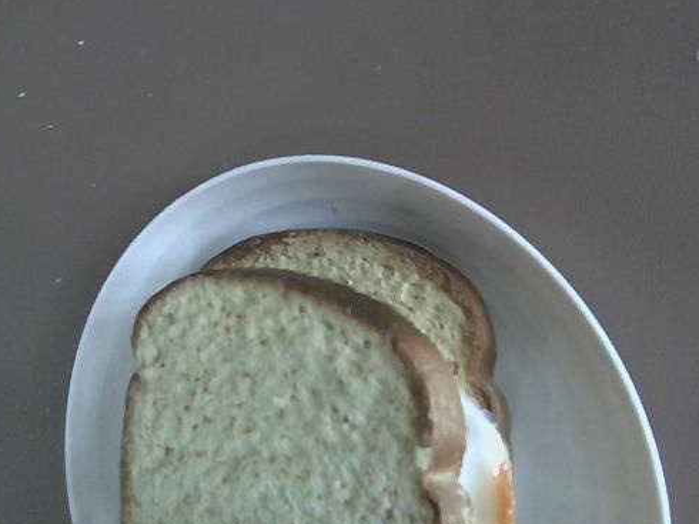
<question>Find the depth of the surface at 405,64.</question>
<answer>Around 20.7 cm.</answer>
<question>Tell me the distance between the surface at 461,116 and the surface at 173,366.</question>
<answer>Around 11.1 cm.</answer>
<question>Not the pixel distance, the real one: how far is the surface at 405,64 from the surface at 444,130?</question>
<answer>Around 2.5 cm.</answer>
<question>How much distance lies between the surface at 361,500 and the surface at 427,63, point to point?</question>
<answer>Around 12.9 cm.</answer>
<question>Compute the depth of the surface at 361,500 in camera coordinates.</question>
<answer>Around 14.9 cm.</answer>
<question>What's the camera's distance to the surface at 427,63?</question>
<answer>Around 20.3 cm.</answer>
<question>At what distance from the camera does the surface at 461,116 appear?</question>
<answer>Around 19.9 cm.</answer>
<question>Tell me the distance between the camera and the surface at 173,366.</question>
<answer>Around 18.1 cm.</answer>
